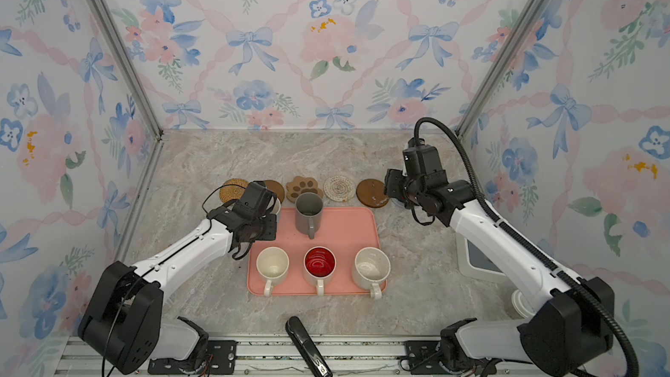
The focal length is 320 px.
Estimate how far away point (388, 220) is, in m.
0.996
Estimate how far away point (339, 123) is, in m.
1.250
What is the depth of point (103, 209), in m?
0.923
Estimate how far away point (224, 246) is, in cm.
58.7
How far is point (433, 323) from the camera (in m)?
0.809
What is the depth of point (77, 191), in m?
0.786
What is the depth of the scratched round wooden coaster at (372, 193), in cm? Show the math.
Real size ≈ 11.2 cm
Edges: (360, 181), (385, 205)
Size in the image = √((385 − 360)² + (205 − 181)²) = 35 px
Depth = focal length × real size ÷ size in the image = 320 × 11.2 ÷ 35 = 102.4 cm
